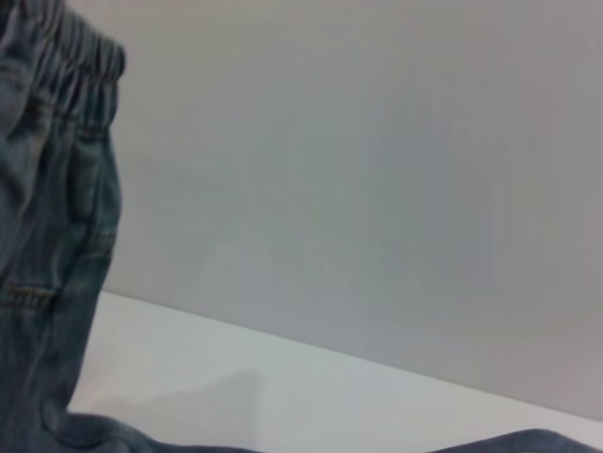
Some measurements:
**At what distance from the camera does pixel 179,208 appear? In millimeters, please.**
441 mm

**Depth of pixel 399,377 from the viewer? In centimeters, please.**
38.8 cm

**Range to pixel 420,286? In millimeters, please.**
371 mm

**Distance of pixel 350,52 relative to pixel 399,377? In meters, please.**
0.215 m

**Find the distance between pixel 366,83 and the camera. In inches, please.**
13.7 in

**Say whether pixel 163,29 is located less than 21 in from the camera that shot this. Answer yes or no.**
yes

